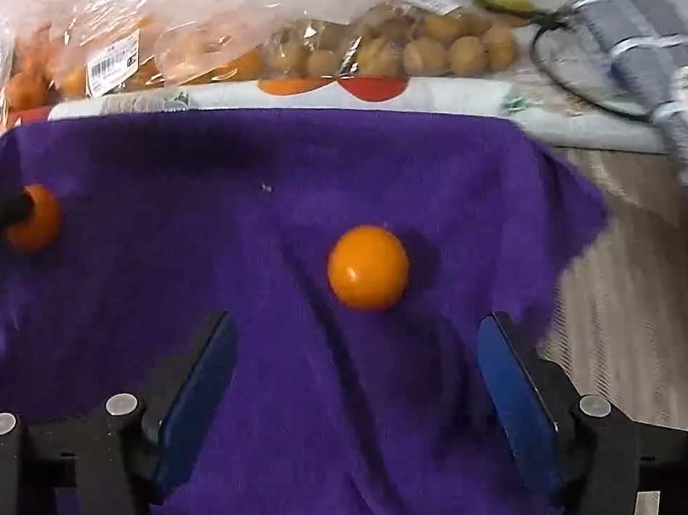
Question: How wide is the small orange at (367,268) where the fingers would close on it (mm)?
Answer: 31 millimeters.

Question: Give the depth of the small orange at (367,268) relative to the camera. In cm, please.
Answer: 16.0 centimeters.

